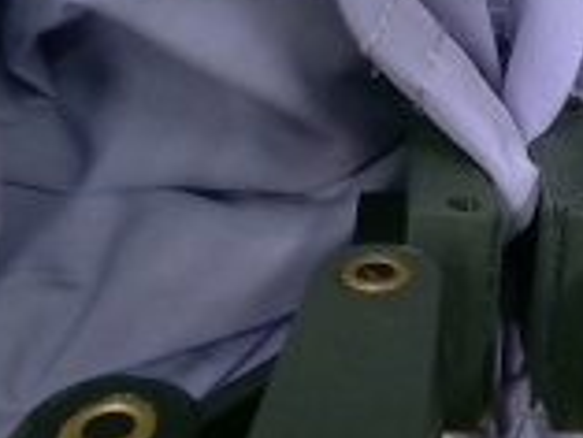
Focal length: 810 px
Can you see the lilac fabric garment?
Yes.
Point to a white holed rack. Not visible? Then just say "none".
none
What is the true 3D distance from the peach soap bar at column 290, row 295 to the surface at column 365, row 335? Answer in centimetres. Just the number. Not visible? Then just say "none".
none
How much greater is the camera distance to the surface at column 521, row 436 than to the surface at column 362, row 309? Answer in centimetres. Just the number.
2.6
